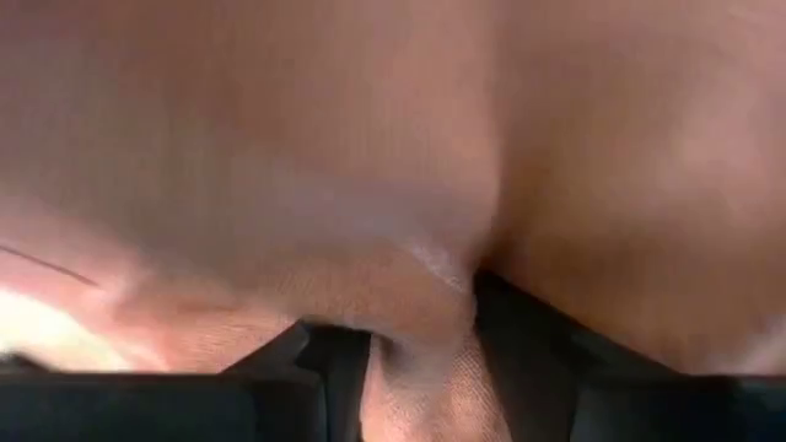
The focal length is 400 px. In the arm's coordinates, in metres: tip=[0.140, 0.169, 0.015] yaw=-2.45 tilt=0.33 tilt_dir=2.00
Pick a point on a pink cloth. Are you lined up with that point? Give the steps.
Pink cloth: pixel (416, 332)
Where the gripper would land: (429, 289)
Gap right in the picture ~ -0.003 m
Gap up in the picture ~ -0.003 m
Picture right, in the arm's axes = (cos(yaw), sin(yaw)) = (cos(-2.45), sin(-2.45)) = (-0.770, -0.638)
Picture up, in the arm's axes = (-sin(yaw), cos(yaw)) = (0.638, -0.770)
Move = gap right * picture right + gap up * picture up = -0.003 * (-0.770, -0.638) + (-0.003) * (0.638, -0.770) = (0.000, 0.004) m
New position = tip + move = (0.140, 0.169) + (0.000, 0.004) = (0.140, 0.173) m
Length of the move = sqrt(0.000**2 + 0.004**2) = 0.004 m
Lined up (within 0.02 m)? 0.004 < 0.02, so yes
